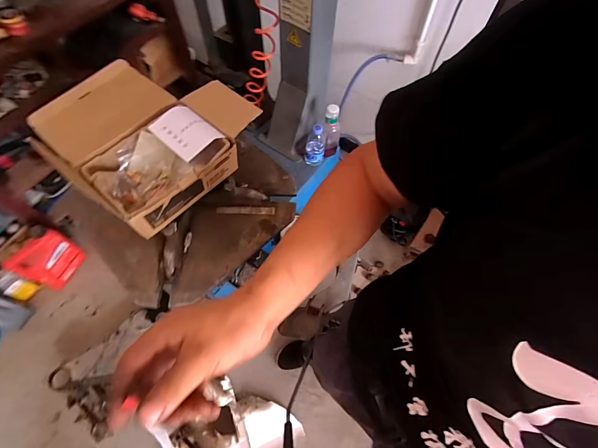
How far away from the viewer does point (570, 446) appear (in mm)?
199

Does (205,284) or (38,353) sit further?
(38,353)

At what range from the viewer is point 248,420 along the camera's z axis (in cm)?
120.4

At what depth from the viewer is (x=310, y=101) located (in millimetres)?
1067

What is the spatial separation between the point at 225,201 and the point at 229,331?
2.060ft

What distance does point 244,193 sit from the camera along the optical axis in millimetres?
856

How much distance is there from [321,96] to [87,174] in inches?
29.02

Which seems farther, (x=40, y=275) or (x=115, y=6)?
(x=40, y=275)

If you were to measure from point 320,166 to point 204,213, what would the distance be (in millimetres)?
509

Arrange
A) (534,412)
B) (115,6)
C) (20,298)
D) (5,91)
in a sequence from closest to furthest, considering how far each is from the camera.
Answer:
(534,412)
(5,91)
(115,6)
(20,298)

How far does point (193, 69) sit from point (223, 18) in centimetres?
58.0

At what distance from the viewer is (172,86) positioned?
1613mm

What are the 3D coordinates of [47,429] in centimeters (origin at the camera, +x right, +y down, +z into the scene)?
(-96.8, 79.0, 122.6)

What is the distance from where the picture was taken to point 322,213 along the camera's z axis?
354 millimetres

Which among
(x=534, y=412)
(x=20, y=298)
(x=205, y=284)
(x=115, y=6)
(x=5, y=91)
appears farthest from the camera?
(x=20, y=298)

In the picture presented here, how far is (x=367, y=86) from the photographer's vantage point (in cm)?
141.8

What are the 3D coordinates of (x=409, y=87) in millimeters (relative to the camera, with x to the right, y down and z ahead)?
(96, -119, 277)

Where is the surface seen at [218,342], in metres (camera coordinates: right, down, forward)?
(-0.065, 0.096, 0.258)

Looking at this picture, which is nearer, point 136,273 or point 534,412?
point 534,412

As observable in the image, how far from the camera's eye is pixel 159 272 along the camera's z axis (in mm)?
771

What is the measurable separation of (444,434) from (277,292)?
0.208 metres

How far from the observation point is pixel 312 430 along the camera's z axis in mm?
1227

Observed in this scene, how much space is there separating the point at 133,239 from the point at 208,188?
23.5cm
